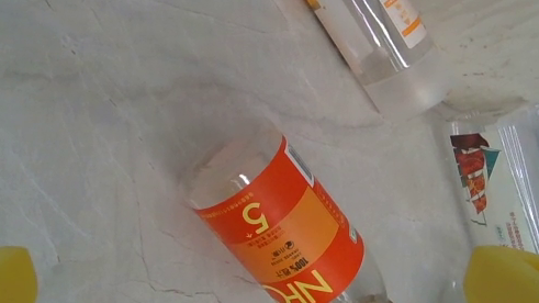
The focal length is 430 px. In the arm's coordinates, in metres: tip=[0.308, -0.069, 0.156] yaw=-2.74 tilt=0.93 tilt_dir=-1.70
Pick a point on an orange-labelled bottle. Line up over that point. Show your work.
Orange-labelled bottle: at (280, 243)
Spot straight below the gripper: (85, 257)
Gap right in the picture ≈ 0.072 m
Gap up in the picture ≈ 0.005 m
Picture right, in the arm's axes = (cos(yaw), sin(yaw)) = (cos(-2.74), sin(-2.74)) = (-0.920, -0.391)
Picture up, in the arm's axes = (-sin(yaw), cos(yaw)) = (0.391, -0.920)
Move = gap right × picture right + gap up × picture up = 0.072 × (-0.920, -0.391) + 0.005 × (0.391, -0.920) = (-0.064, -0.033) m
Target = tip + move = (0.308, -0.069) + (-0.064, -0.033) = (0.244, -0.102) m
Length of the move = √((-0.064)² + (-0.033)²) = 0.072 m
Already lined up (within 0.02 m)? 0.072 ≥ 0.02, so no
